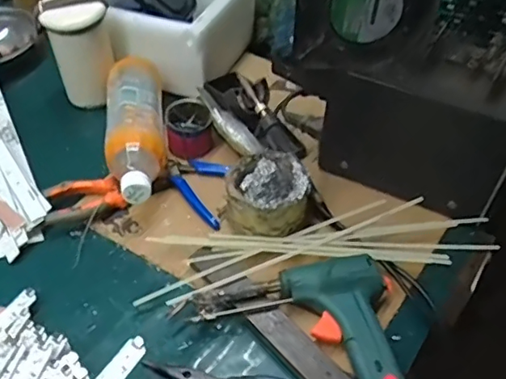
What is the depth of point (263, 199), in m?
0.541
